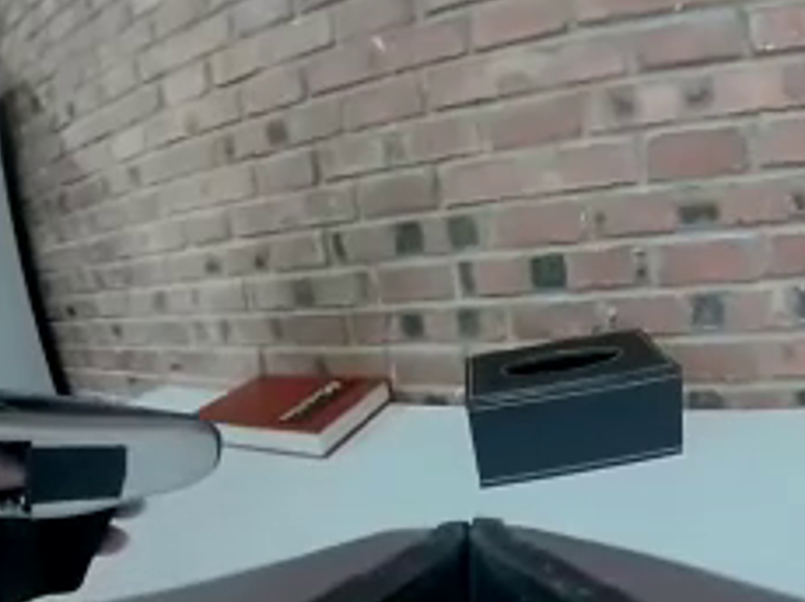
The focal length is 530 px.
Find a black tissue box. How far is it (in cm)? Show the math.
Pixel: (575, 404)
Edge pixels: (471, 422), (679, 391)
Span in the image = √((679 - 471)² + (422 - 391)²) = 210 px
Real span ≈ 19.2 cm
Distance from the camera = focal length · real span / span in the image = 530 · 19.2 / 210 = 48.5 cm
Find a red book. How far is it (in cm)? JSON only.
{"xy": [295, 404], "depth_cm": 66.7}
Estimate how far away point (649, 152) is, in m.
0.538
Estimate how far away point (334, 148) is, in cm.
67.5
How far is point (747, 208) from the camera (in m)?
0.514
